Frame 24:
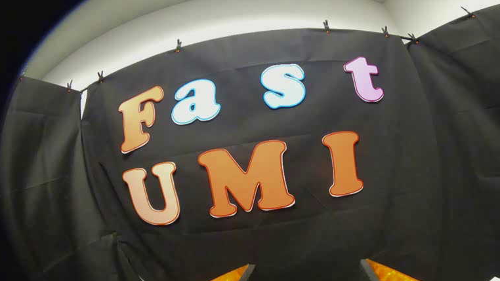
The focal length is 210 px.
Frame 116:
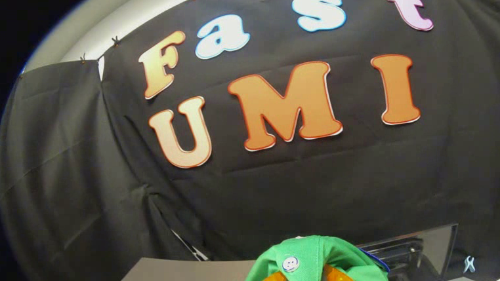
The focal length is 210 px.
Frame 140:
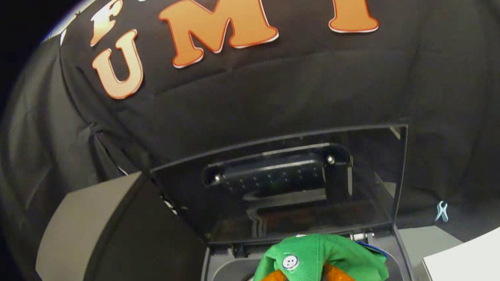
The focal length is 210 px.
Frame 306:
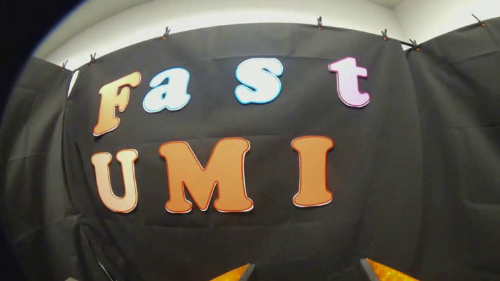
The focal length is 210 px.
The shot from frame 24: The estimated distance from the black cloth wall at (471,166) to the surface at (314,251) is ninety-six centimetres.
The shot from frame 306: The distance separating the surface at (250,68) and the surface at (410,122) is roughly eighty-four centimetres.
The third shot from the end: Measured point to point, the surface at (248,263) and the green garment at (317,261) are thirty-five centimetres apart.
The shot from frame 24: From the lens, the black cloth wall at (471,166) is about sixty-three centimetres away.
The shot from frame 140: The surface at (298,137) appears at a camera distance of twenty-five centimetres.
